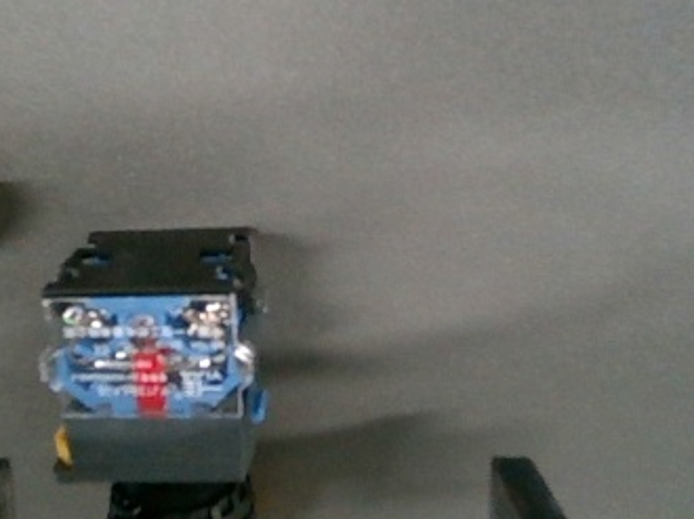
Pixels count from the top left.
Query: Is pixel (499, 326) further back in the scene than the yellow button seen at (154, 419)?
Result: Yes.
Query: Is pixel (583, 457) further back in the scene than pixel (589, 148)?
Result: Yes.
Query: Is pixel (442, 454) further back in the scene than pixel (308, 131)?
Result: Yes.
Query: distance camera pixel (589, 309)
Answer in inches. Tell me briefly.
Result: The camera sees pixel (589, 309) at a depth of 6.7 inches.
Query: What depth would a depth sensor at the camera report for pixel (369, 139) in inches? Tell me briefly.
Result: In this image, the depth of pixel (369, 139) is roughly 6.1 inches.
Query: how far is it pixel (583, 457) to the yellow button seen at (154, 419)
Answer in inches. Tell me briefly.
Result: The distance of pixel (583, 457) from the yellow button seen at (154, 419) is about 3.8 inches.
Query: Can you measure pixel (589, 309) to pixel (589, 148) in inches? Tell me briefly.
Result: Pixel (589, 148) lies at a distance from pixel (589, 309) of about 1.4 inches.
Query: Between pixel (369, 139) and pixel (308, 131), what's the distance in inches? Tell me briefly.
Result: The estimated distance from pixel (308, 131) to pixel (369, 139) is 0.5 inches.
